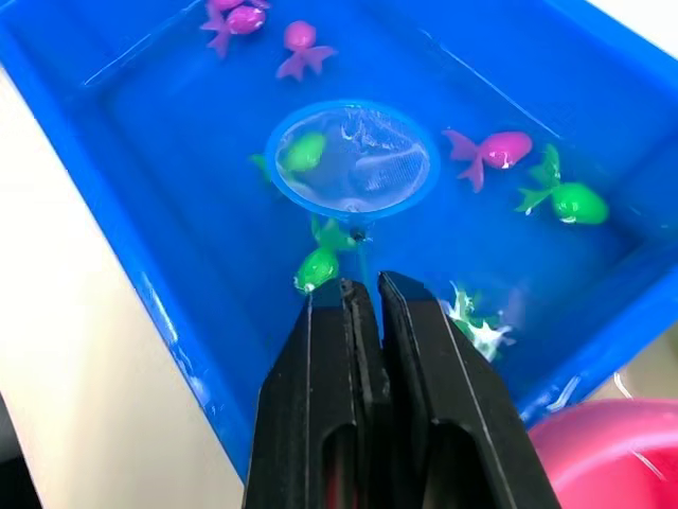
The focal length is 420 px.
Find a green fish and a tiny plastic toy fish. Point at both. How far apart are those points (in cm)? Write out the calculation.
Green fish: at (304, 154), depth ≈ 17.9 cm
Tiny plastic toy fish: at (575, 202), depth ≈ 18.0 cm
Gap across the image ≈ 12.0 cm
Depth gap = 18.0 - 17.9 = 0.1 cm
Straight-line distance = √(gap across the image² + depth gap²) = √(12.0² + 0.1²) = 12.0 cm
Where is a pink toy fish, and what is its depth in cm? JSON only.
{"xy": [502, 148], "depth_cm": 19.2}
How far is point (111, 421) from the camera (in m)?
0.198
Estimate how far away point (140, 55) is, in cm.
24.8
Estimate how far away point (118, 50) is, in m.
0.240
